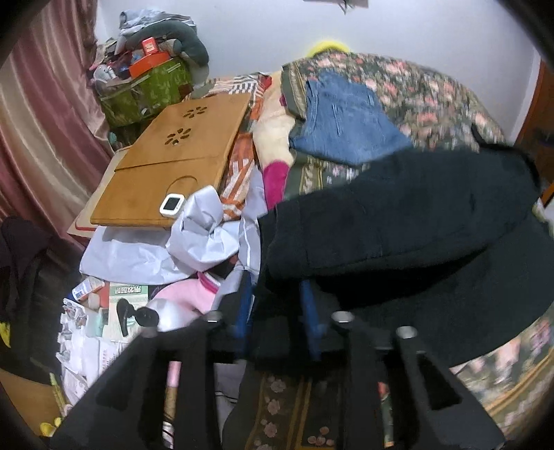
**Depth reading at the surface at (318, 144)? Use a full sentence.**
Seen from the camera, the surface at (318, 144) lies at a depth of 36.3 centimetres.

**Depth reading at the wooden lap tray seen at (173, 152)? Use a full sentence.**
Seen from the camera, the wooden lap tray seen at (173, 152) lies at a depth of 43.5 centimetres.

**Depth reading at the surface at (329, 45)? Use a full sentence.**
Seen from the camera, the surface at (329, 45) lies at a depth of 100.6 centimetres.

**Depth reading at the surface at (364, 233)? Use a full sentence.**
Seen from the camera, the surface at (364, 233) lies at a depth of 11.2 centimetres.

